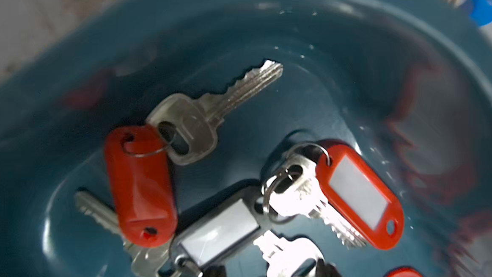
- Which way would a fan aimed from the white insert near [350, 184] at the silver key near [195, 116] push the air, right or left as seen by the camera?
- Left
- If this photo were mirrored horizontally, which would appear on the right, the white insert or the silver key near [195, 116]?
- The silver key
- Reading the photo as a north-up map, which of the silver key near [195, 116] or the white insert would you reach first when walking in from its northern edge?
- The silver key
